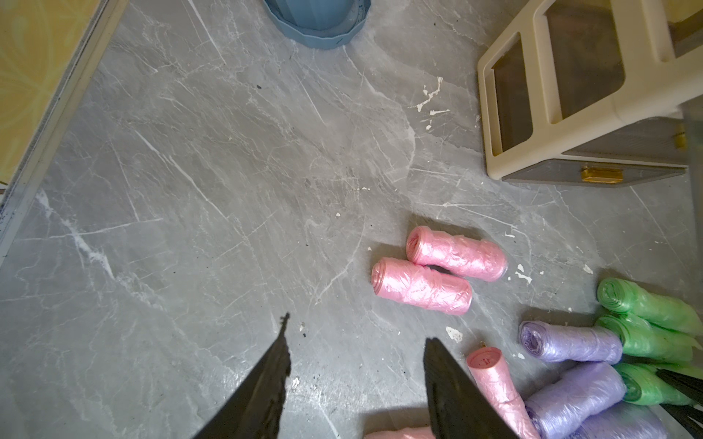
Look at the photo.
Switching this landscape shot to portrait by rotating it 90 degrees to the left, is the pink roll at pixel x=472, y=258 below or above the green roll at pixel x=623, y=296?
below

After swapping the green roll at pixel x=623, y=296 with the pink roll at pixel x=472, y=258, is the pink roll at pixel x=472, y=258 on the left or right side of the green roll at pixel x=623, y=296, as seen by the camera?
right

